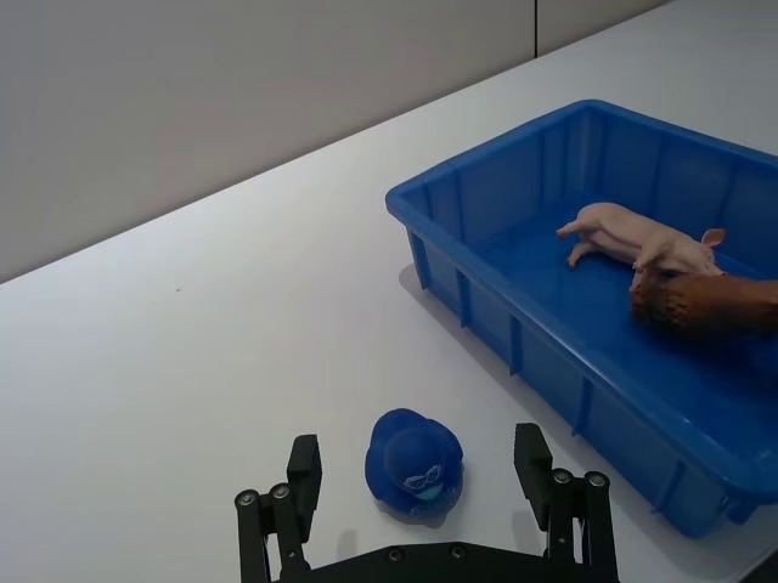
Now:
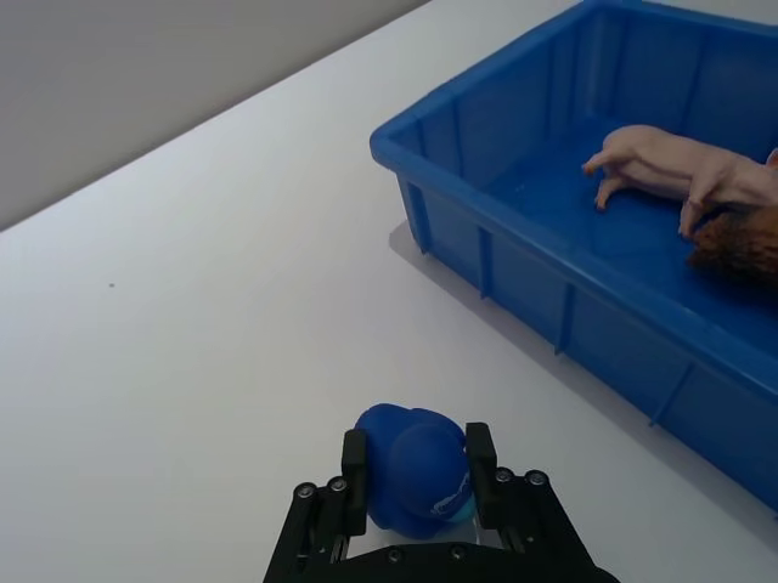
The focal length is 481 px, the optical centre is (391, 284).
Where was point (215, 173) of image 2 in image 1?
[271, 211]
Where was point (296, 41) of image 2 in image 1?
[350, 110]
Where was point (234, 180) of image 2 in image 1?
[284, 218]
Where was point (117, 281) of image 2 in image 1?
[183, 287]
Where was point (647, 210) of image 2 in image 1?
[609, 272]
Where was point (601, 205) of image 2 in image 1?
[571, 264]
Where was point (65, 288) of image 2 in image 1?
[143, 289]
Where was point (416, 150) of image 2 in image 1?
[422, 207]
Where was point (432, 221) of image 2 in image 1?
[429, 263]
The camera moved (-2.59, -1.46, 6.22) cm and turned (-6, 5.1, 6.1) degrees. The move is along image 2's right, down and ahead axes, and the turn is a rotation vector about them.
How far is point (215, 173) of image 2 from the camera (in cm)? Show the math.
In image 1: (271, 211)
Lens distortion: small
With the camera's turn undone = (271, 211) rotated by (6, -5.1, -6.1) degrees = (211, 172)
Disparity in x = 211 - 215 = -4 px, too small to triangulate
Estimated depth ~ 35.3 cm
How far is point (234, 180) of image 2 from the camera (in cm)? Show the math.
In image 1: (284, 218)
Lens distortion: small
With the camera's turn undone = (284, 218) rotated by (6, -5.1, -6.1) degrees = (226, 178)
Disparity in x = 226 - 234 = -8 px, too small to triangulate
Estimated depth ~ 34.4 cm
